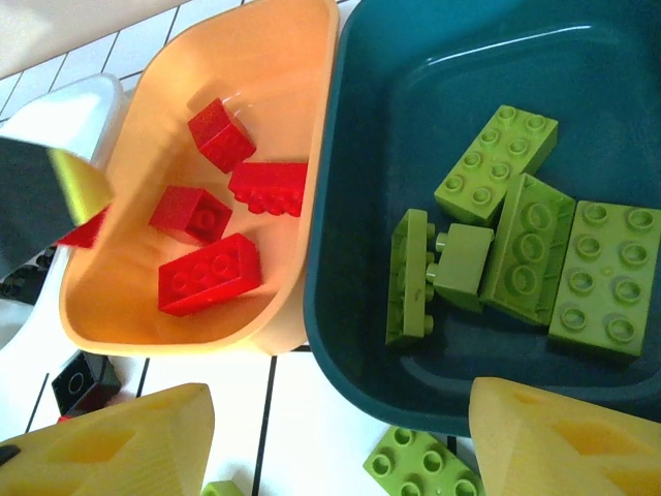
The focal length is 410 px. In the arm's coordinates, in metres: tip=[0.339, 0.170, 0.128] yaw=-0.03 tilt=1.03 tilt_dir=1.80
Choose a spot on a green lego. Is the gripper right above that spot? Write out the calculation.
Green lego: pixel (423, 470)
Spot straight below the gripper: (400, 426)
Gap right in the picture ≈ -0.005 m, ignoring height (the point only appears right of the landing spot because of the viewpoint)
Gap up in the picture ≈ -0.012 m
Picture right, in the arm's axes = (cos(yaw), sin(yaw)) = (cos(-0.03), sin(-0.03)) = (1.000, -0.030)
Picture up, in the arm's axes = (-sin(yaw), cos(yaw)) = (0.030, 1.000)
Move = gap right · picture right + gap up · picture up = -0.005 · (1.000, -0.030) + (-0.012) · (0.030, 1.000) = (-0.005, -0.012) m
Goal = tip + move = (0.339, 0.170) + (-0.005, -0.012) = (0.334, 0.158) m
Length of the move = √((-0.005)² + (-0.012)²) = 0.013 m
Lined up (within 0.02 m)? 0.013 < 0.02, so yes
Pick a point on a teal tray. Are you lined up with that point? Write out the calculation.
Teal tray: pixel (362, 155)
Spot straight below the gripper: (400, 426)
Gap right in the picture ≈ -0.017 m
Gap up in the picture ≈ 0.151 m
Picture right, in the arm's axes = (cos(yaw), sin(yaw)) = (cos(-0.03), sin(-0.03)) = (1.000, -0.030)
Picture up, in the arm's axes = (-sin(yaw), cos(yaw)) = (0.030, 1.000)
Move = gap right · picture right + gap up · picture up = -0.017 · (1.000, -0.030) + 0.151 · (0.030, 1.000) = (-0.012, 0.152) m
Goal = tip + move = (0.339, 0.170) + (-0.012, 0.152) = (0.327, 0.322) m
Length of the move = √((-0.012)² + 0.152²) = 0.152 m
Lined up (within 0.02 m)? 0.152 ≥ 0.02, so no
